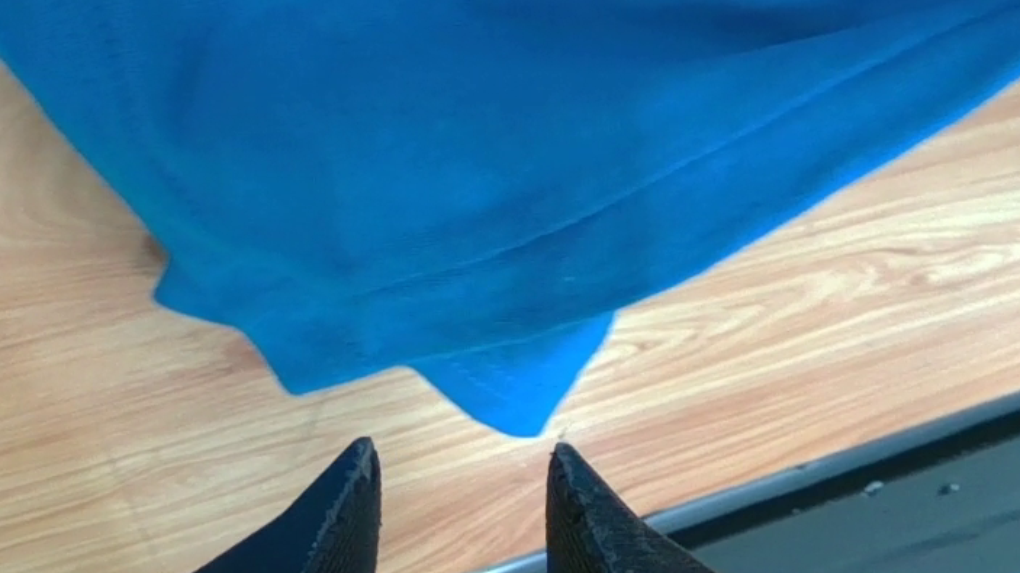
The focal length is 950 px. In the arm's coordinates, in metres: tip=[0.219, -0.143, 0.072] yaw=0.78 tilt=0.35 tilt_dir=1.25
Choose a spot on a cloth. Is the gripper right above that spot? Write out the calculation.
Cloth: at (462, 60)
Going straight down, the gripper lands at: (394, 303)
Gap right in the image ≈ 0.016 m
Gap up in the image ≈ 0.043 m
Image right, in the arm's axes = (cos(yaw), sin(yaw)) = (cos(0.78), sin(0.78)) = (0.711, 0.703)
Image up, in the arm's axes = (-sin(yaw), cos(yaw)) = (-0.703, 0.711)
Move = gap right * image right + gap up * image up = 0.016 * (0.711, 0.703) + 0.043 * (-0.703, 0.711) = (-0.019, 0.042) m
Goal = tip + move = (0.219, -0.143) + (-0.019, 0.042) = (0.200, -0.101) m
Length of the move = sqrt((-0.019)^2 + 0.042^2) = 0.046 m
Lined up (within 0.02 m)? 0.046 >= 0.02, so no
